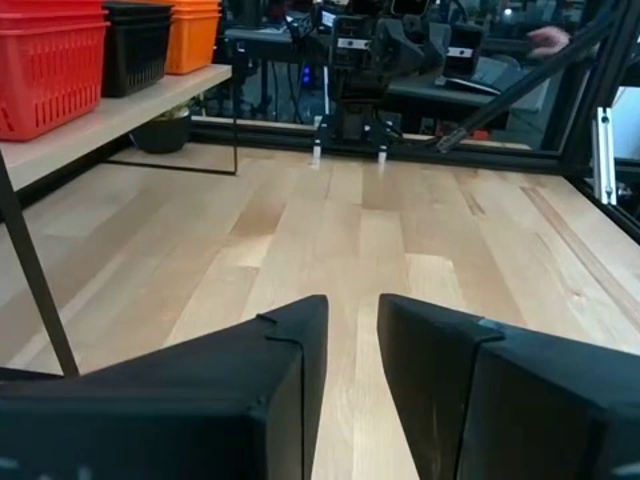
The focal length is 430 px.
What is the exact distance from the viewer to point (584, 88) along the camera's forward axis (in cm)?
71.7

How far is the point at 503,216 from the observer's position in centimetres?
63.8

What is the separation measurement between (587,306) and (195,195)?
507 millimetres

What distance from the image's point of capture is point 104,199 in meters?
0.581

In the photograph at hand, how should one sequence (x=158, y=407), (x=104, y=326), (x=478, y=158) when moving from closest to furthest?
(x=158, y=407) → (x=104, y=326) → (x=478, y=158)

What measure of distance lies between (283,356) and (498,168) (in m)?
0.828

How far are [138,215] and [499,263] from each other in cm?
45.4

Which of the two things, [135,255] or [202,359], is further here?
[135,255]

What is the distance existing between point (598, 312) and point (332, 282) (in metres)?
0.277

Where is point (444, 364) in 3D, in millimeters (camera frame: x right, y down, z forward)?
(21, 21, 72)

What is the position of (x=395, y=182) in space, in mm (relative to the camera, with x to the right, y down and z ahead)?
(125, -96, 722)

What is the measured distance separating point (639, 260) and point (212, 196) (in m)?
0.575

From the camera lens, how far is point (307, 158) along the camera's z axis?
797 mm

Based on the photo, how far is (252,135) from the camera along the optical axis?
799mm

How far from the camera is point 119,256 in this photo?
0.467m

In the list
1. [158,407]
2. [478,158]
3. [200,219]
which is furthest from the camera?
[478,158]

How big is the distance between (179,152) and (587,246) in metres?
0.657

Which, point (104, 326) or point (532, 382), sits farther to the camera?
point (104, 326)

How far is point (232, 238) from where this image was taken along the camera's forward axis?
1.701ft

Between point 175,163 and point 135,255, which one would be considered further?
point 175,163

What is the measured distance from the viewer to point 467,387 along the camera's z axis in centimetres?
6.5

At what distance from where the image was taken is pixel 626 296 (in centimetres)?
47.8

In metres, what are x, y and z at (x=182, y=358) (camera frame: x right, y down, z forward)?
(-0.020, 0.017, 0.061)
